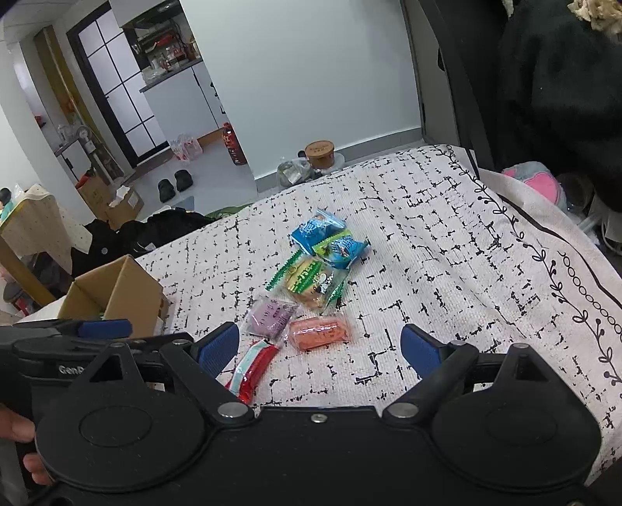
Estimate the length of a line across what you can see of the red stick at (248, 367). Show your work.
Real size ≈ 2.6 cm
Edge pixels: (239, 362), (263, 375)
Size in pixels = √((263 − 239)² + (375 − 362)²) = 27 px
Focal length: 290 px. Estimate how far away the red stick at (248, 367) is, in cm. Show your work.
Depth = focal length × real size / size in pixels = 290 × 2.6 / 27 = 27.9 cm
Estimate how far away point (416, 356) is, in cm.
11.2
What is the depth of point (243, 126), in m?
1.245
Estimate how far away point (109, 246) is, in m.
1.230
